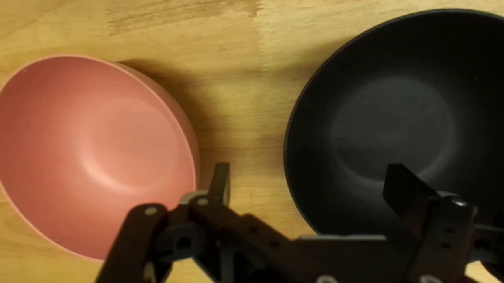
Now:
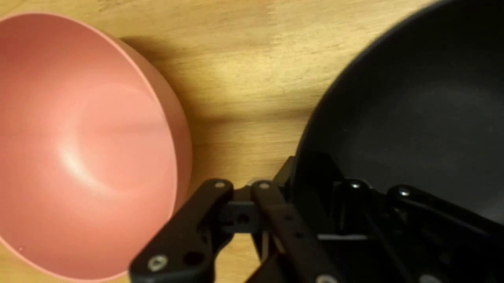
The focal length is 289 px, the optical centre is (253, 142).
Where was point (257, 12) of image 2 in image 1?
[250, 45]
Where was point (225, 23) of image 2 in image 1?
[223, 52]
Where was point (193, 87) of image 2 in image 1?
[196, 102]
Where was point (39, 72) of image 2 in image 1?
[61, 92]
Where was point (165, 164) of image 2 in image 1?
[173, 165]
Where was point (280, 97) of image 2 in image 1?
[268, 112]
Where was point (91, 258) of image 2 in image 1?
hidden
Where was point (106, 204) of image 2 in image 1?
[121, 198]
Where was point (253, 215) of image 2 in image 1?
on the gripper
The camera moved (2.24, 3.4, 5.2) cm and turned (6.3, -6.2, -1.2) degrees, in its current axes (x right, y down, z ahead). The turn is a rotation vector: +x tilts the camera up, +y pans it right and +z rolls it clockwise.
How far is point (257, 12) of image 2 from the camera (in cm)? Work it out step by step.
In image 1: (250, 45)
Lens distortion: small
Corrected for the turn = (250, 45) rotated by (-6.3, 6.2, 1.2) degrees = (283, 79)
Parallax in y = 79 - 12 = 67 px
Pixels from centre = 79 - 142 = -63 px
Depth = (focal length * move down - pixels from centre * move ahead) / parallax = (289 * 3.4 - (-63) * 5.2) / 67 = (982.6 - (-327.6)) / 67 = 1310.2 / 67 = 19.6 cm
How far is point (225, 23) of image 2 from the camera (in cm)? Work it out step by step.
In image 1: (223, 52)
Lens distortion: small
Corrected for the turn = (223, 52) rotated by (-6.3, 6.2, 1.2) degrees = (256, 86)
Parallax in y = 86 - 23 = 63 px
Pixels from centre = 86 - 142 = -56 px
Depth = (focal length * move down - pixels from centre * move ahead) / parallax = (289 * 3.4 - (-56) * 5.2) / 63 = (982.6 - (-291.2)) / 63 = 1273.8 / 63 = 20.2 cm
